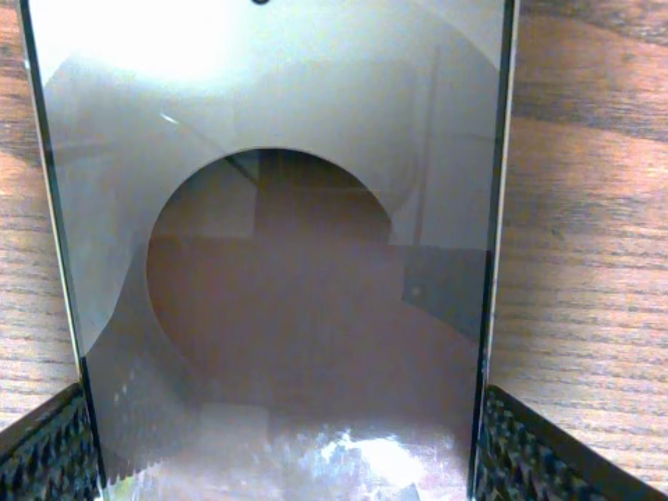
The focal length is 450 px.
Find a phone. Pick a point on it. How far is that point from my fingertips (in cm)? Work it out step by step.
Where the fingertips would meet: pixel (291, 411), depth: about 9.5 cm
Phone: pixel (272, 131), depth: about 7.4 cm
Forward = object depth - fingertip depth = 7.4 - 9.5 = -2.1 cm
Right of the fingertips: about -0.3 cm
Down from the fingertips: about -5.3 cm
Straight-line distance = sqrt(forward^2 + right^2 + down^2) = sqrt((-2.1)^2 + (-0.3)^2 + (-5.3)^2) = 5.7 cm
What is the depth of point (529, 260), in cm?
8.8
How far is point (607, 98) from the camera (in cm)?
8.0
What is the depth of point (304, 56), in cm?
7.1
